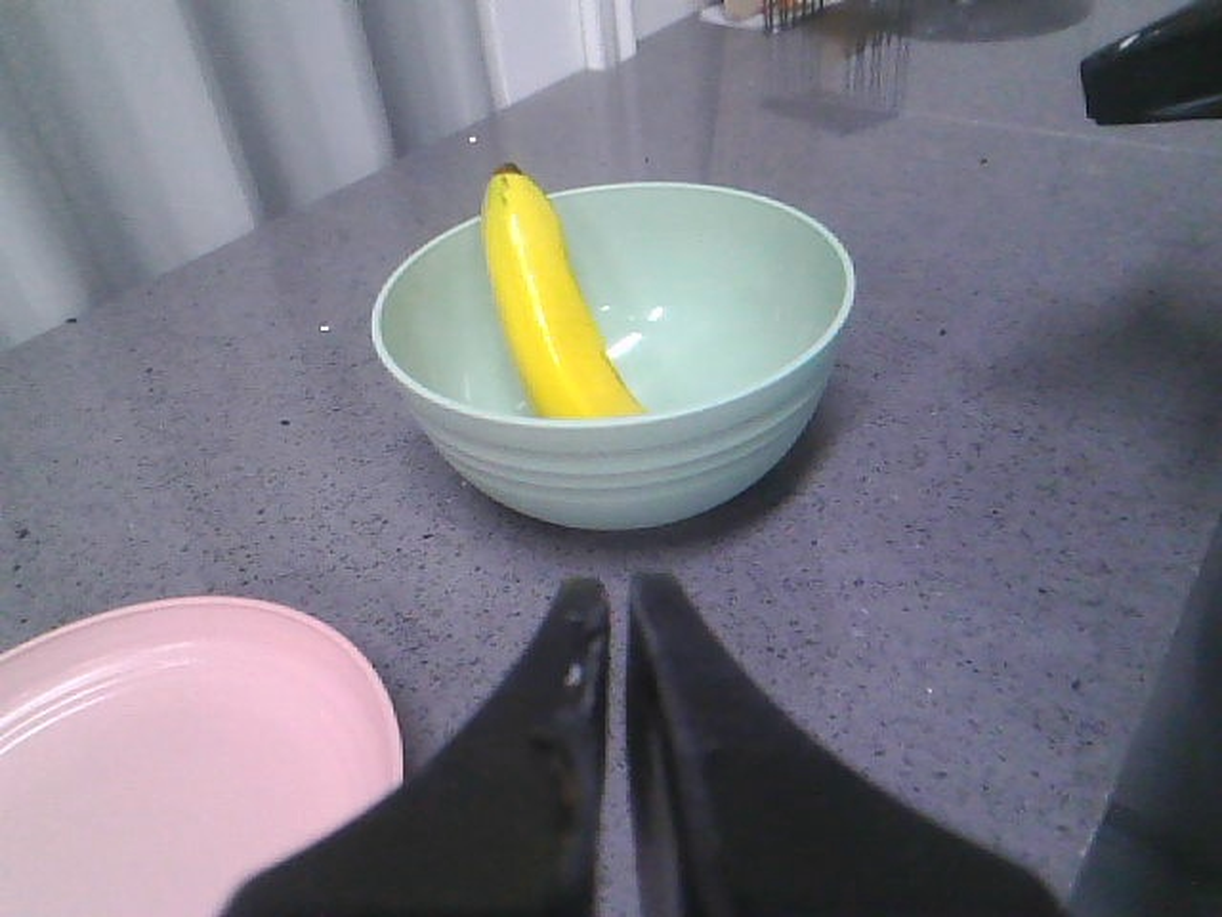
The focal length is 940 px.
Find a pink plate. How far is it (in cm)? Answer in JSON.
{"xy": [188, 740], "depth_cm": 32.6}
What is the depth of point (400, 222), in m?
0.663
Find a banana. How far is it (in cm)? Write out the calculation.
Pixel: (558, 344)
Edge pixels: (502, 320), (579, 286)
Size in the image = sqrt((579 - 502)**2 + (320 - 286)**2) = 84 px
True size ~ 3.8 cm
Depth = focal length * true size / size in the image = 940 * 3.8 / 84 = 42.5 cm
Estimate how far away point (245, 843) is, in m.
0.296
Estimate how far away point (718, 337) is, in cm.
45.6
